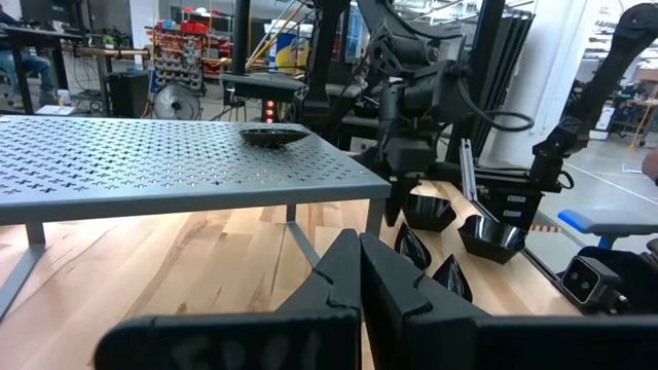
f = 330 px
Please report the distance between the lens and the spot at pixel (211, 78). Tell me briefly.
Close to 3.178m.
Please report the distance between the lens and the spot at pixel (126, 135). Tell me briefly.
Close to 0.313m.
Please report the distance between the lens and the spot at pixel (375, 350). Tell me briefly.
Close to 0.081m.
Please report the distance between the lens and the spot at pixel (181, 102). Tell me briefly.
Close to 2.835m.
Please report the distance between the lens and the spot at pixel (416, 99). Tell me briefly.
Close to 0.433m.
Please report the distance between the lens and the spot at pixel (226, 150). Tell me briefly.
Close to 0.304m.
